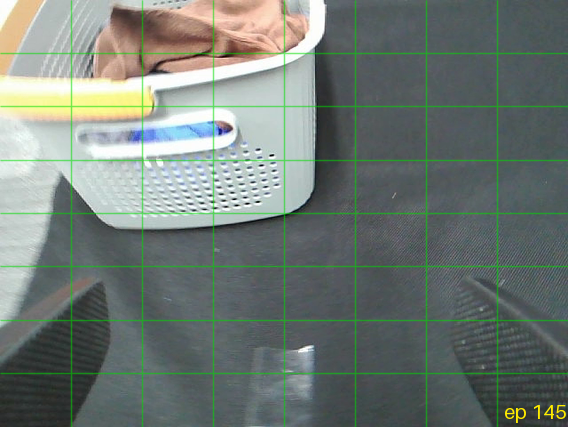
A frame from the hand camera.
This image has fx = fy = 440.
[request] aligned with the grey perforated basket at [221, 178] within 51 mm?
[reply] Nope
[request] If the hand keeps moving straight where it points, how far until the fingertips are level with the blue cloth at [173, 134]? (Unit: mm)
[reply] 238
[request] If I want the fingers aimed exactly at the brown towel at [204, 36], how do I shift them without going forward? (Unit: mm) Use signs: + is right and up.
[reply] (-78, 63)
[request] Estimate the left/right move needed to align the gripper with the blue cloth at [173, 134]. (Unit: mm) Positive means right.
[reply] -83
